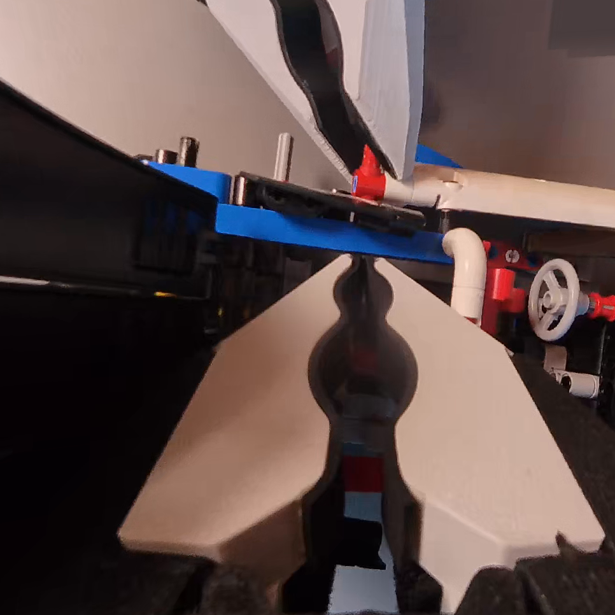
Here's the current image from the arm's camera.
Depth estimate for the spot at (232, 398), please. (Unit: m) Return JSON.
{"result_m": 0.088}
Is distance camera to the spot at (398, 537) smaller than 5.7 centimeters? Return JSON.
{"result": false}
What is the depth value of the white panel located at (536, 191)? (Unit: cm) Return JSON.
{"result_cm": 13.8}
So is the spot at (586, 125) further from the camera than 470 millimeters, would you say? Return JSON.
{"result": false}
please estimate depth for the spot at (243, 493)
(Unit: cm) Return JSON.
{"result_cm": 7.2}
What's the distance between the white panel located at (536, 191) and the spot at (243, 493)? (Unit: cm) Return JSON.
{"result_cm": 11.4}
